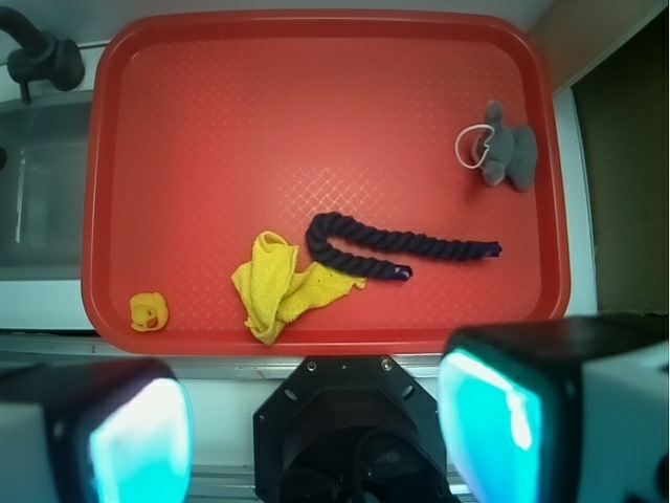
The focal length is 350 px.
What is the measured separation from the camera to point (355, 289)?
28.9 cm

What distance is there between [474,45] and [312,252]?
25.3 cm

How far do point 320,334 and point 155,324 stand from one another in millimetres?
139

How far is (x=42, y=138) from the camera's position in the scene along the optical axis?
0.308m

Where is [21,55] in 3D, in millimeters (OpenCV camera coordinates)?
(-266, -181, 273)

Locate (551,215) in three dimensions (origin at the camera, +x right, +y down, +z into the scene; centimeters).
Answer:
(20.4, -3.6, 29.3)

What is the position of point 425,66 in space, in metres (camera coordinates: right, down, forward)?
(0.100, -0.176, 0.312)

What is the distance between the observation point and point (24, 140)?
0.308 metres

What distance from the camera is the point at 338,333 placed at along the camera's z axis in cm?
28.3

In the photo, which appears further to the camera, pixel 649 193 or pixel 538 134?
pixel 538 134

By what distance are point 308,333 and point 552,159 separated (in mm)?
263

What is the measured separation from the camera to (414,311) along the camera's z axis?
0.948 feet

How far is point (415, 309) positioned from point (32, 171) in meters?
0.374

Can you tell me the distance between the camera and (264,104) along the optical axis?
303mm

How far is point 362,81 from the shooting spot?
0.308 meters

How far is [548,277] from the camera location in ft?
0.956

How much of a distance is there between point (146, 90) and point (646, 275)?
0.457 m

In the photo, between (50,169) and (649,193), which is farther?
(50,169)

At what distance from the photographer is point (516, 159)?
0.299 metres

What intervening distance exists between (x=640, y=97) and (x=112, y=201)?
45.7cm
